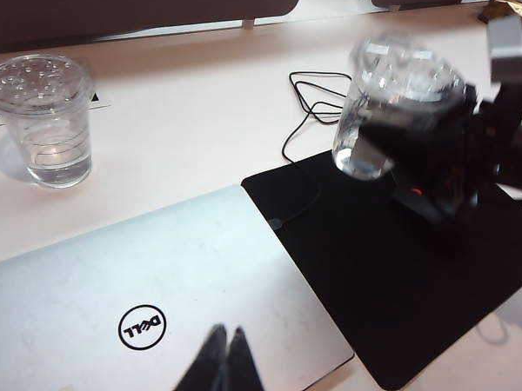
Query: Which way is the laptop at pixel (112, 308) from the fingertips, left or right, and how far? A rough figure will do.
Result: left: 13 cm
Query: The cup at pixel (40, 93): left or right of the hand?
Result: left
Query: Determine if the end effector, advanced 10 cm along its pointing direction, would still be short of the laptop at pixel (112, 308).
Result: yes
Query: how far forward along the tool axis is the cup at pixel (40, 93) relative to the finger tips
A rough figure will do.
Result: 30 cm
